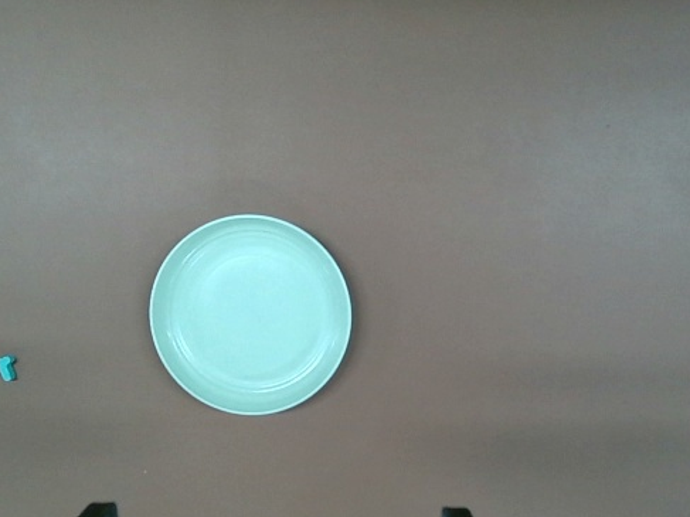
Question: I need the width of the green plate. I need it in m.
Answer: 0.198 meters

